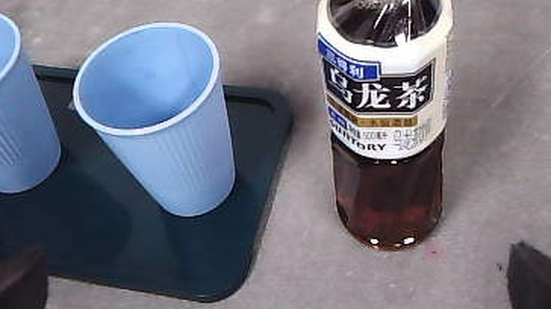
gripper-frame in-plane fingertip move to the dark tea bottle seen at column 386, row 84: right: 1.8 inches and down: 1.0 inches
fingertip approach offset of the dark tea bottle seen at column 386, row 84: 6.6 inches
